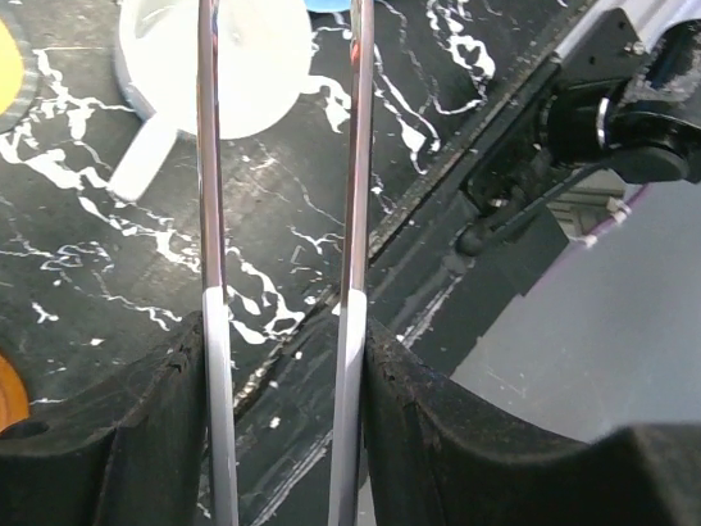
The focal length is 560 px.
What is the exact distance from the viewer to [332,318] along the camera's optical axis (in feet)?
1.309

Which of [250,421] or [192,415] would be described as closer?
[192,415]

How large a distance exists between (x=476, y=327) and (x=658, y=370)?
0.781 ft

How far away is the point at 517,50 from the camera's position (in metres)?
0.428

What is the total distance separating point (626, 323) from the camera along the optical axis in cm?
53.9

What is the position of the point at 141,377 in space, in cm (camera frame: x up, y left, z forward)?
(-2.0, 3.7, 9.5)

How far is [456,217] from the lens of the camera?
17.01 inches

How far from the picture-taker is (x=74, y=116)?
0.298 metres

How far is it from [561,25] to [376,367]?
0.423m

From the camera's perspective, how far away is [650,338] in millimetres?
559

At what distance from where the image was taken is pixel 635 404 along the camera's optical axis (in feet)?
1.858

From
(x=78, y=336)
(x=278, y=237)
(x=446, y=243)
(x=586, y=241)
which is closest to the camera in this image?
(x=78, y=336)

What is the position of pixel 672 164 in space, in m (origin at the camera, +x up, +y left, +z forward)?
(0.057, -0.185, 0.339)

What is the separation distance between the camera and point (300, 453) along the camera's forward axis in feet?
1.325

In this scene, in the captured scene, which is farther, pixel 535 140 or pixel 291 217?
pixel 535 140

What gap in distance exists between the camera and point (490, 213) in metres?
0.435

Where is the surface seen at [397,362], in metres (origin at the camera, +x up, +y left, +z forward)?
(-0.019, -0.009, 0.108)

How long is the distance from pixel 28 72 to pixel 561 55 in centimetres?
38.1

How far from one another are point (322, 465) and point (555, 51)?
1.190 feet

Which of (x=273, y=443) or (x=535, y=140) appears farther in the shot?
(x=535, y=140)

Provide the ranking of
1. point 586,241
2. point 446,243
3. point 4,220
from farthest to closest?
1. point 586,241
2. point 446,243
3. point 4,220

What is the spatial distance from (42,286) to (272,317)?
145 mm

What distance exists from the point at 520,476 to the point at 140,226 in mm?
314
